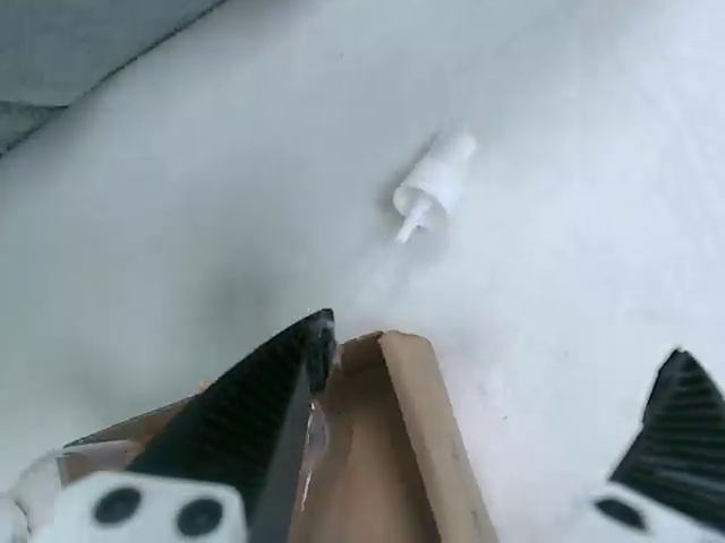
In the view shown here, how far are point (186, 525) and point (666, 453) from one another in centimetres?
7.5

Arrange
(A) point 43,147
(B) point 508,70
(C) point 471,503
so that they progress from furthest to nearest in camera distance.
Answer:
(A) point 43,147 → (B) point 508,70 → (C) point 471,503

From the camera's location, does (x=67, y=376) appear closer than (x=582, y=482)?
No

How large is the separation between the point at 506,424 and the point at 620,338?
5.2 centimetres

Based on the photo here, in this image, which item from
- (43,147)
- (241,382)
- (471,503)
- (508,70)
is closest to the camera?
(241,382)

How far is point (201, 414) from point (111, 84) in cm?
28.9

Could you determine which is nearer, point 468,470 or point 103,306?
point 468,470

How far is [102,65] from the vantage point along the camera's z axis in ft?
0.922

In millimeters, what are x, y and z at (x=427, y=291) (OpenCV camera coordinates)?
(23, 8, 216)

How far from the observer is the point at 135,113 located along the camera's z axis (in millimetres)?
304

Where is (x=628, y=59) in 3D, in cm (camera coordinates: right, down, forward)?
(10.4, -8.6, 20.8)

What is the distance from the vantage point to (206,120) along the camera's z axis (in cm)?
28.4

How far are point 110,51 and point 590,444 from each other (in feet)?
0.969

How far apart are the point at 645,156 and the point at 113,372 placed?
26.7cm

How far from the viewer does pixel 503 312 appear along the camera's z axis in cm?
20.3

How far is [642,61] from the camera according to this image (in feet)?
0.676

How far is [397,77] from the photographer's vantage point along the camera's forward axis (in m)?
0.246

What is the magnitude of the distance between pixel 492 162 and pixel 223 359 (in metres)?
0.154

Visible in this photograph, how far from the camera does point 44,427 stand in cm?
27.5

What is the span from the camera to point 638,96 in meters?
0.203

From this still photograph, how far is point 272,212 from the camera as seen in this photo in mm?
254

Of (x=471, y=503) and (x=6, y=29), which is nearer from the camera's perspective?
(x=471, y=503)

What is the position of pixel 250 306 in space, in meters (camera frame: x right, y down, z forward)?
(-0.059, 0.017, 0.247)
